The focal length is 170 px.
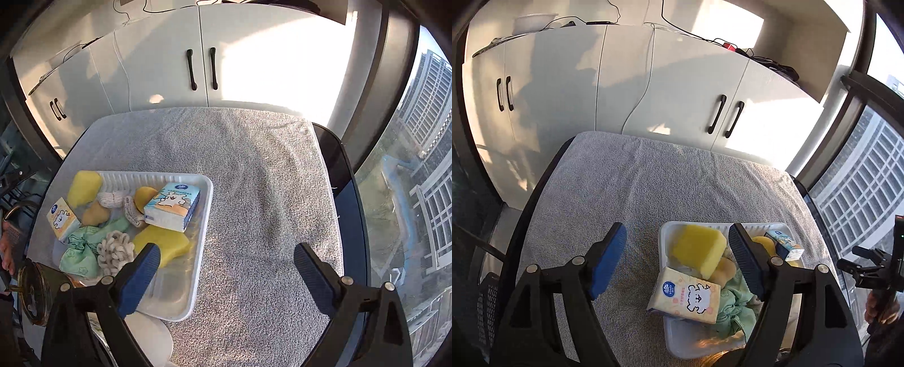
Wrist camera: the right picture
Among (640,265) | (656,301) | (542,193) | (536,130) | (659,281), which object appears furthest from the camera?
(536,130)

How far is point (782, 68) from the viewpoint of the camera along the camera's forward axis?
0.482 meters

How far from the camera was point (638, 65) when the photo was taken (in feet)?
1.208

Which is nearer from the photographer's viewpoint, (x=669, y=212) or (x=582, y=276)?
(x=582, y=276)

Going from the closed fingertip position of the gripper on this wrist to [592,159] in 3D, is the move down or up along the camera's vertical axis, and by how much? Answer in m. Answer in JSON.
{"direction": "up", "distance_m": 0.082}

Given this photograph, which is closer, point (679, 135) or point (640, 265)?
point (640, 265)

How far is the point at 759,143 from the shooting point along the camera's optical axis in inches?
22.30

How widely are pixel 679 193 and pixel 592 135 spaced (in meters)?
0.267

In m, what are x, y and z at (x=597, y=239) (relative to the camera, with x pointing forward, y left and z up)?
(0.228, 0.116, -0.087)

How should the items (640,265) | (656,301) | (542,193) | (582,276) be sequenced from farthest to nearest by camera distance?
1. (542,193)
2. (640,265)
3. (656,301)
4. (582,276)

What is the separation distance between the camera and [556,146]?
1.677ft

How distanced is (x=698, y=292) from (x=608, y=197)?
0.212 metres

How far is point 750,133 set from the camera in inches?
21.24

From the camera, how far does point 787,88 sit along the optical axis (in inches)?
16.41

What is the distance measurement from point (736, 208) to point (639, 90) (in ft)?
1.257

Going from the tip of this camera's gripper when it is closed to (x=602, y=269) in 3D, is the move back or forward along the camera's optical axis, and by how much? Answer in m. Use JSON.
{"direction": "back", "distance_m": 0.059}

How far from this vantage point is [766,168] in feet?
1.691

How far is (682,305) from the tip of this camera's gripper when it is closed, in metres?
0.094

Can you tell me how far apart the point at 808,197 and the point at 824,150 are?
0.225 m

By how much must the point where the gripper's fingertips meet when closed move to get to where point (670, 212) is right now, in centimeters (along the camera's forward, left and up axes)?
(17.1, 1.0, -2.0)

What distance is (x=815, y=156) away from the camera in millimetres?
559

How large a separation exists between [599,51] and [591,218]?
403mm

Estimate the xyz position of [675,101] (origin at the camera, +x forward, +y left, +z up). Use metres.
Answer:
(0.449, 0.002, 0.219)

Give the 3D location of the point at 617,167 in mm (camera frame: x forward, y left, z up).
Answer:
(343, 121, 26)

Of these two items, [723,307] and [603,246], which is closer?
[603,246]

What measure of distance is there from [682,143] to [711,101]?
16.2cm

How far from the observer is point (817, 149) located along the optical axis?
54.4 centimetres
